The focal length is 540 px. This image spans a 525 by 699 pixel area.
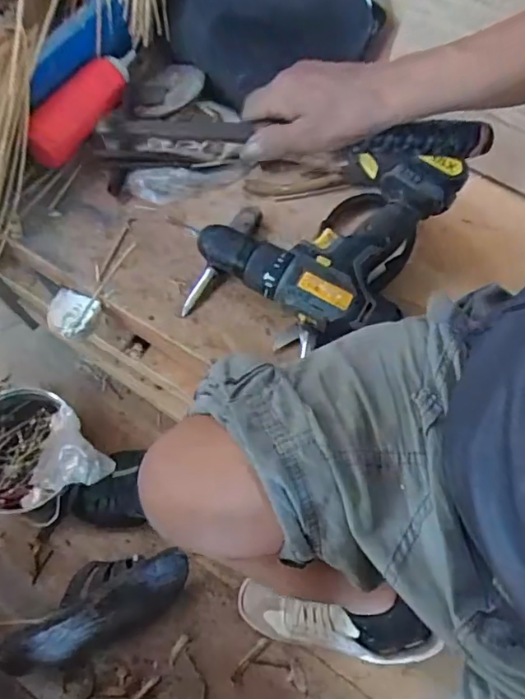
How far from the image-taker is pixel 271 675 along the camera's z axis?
2.258 feet

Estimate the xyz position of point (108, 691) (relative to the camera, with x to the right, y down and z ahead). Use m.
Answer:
(-0.197, 0.436, 0.684)

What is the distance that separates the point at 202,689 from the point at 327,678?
159 mm

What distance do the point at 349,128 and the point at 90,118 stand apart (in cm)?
36.1

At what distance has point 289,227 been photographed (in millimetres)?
609

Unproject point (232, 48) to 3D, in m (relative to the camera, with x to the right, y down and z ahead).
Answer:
(-0.035, -0.351, 0.624)

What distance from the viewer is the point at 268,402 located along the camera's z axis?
412 mm

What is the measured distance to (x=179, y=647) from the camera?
702 mm

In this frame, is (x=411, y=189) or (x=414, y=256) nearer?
(x=411, y=189)

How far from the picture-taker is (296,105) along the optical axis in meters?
0.38

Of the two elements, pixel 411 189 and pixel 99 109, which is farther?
pixel 99 109

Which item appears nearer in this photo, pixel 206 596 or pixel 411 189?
pixel 411 189

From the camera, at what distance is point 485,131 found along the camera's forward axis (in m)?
0.41

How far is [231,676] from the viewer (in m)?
0.68

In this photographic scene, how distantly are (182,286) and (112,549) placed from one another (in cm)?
40.8

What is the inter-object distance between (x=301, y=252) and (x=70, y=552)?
53.4 cm

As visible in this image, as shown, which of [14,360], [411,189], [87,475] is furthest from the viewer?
[14,360]

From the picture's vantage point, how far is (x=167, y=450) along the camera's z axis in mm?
409

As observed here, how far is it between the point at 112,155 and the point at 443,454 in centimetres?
46.2

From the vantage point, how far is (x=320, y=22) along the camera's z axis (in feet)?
1.96

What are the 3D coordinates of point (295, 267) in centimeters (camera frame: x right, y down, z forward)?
(3.2, -7.8, 50.8)

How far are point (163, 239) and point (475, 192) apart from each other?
36.7cm

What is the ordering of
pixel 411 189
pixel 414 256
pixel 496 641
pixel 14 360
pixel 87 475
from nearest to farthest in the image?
1. pixel 496 641
2. pixel 411 189
3. pixel 414 256
4. pixel 87 475
5. pixel 14 360
